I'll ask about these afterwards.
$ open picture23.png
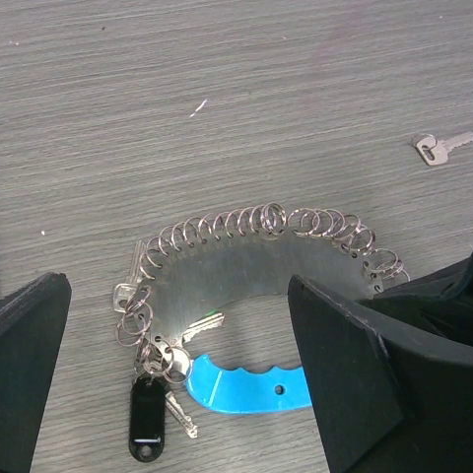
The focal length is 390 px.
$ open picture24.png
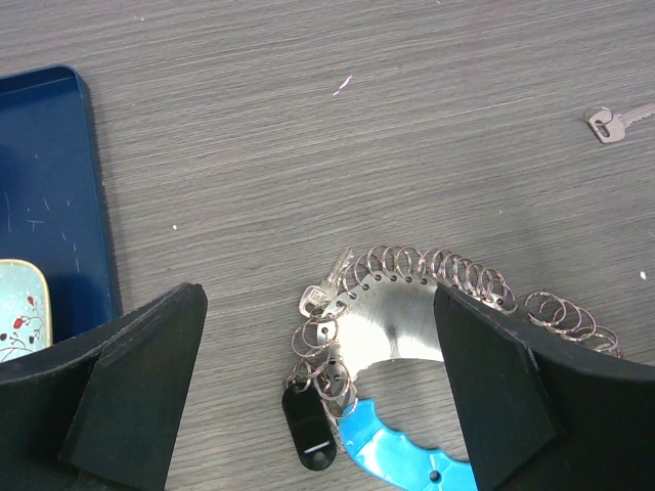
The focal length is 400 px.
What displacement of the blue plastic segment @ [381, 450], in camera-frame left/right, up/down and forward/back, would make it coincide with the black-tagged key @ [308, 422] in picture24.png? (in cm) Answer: left: 4.0 centimeters, up: 1.4 centimeters, forward: 0.4 centimeters
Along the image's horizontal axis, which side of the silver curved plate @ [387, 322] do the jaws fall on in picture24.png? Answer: left
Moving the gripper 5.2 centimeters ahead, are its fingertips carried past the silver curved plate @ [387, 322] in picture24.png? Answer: yes
